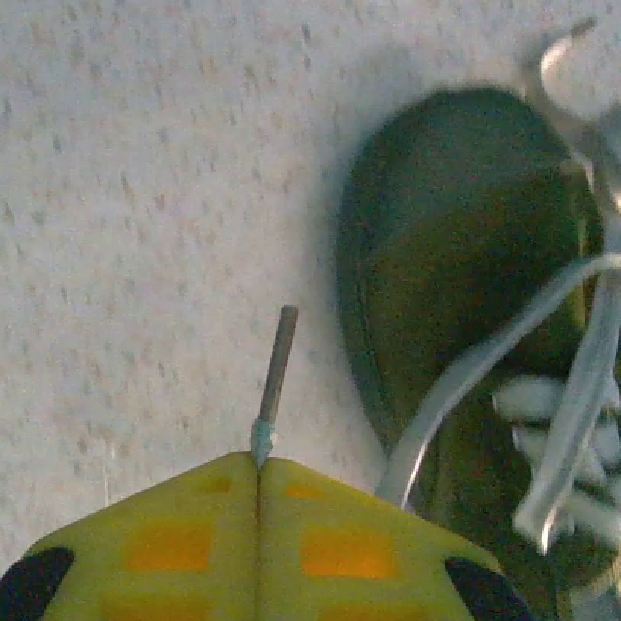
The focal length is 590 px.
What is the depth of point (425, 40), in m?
0.228
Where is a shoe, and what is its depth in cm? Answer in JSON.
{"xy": [485, 267], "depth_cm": 18.9}
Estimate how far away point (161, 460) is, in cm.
20.4
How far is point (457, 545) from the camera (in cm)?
6.5
